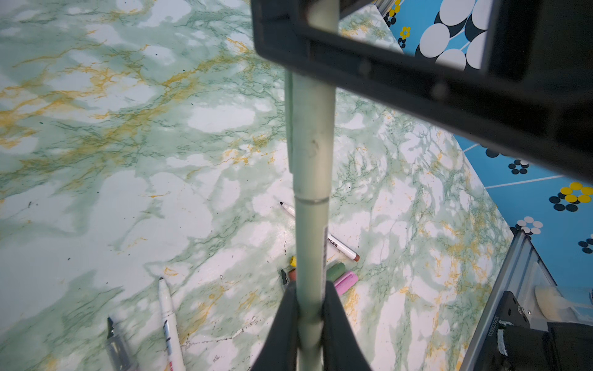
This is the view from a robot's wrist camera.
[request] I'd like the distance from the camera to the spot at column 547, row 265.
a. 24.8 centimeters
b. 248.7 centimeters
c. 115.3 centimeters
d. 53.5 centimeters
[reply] d.
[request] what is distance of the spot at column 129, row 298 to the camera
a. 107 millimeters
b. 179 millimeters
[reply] b.
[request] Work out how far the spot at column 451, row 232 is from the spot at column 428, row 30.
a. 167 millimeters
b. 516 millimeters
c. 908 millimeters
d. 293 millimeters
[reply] b.
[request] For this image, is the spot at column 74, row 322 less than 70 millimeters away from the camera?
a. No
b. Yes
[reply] a.
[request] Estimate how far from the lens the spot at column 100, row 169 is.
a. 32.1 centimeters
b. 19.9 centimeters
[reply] b.
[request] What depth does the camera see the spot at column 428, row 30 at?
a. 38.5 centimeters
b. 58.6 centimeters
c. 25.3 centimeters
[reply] b.
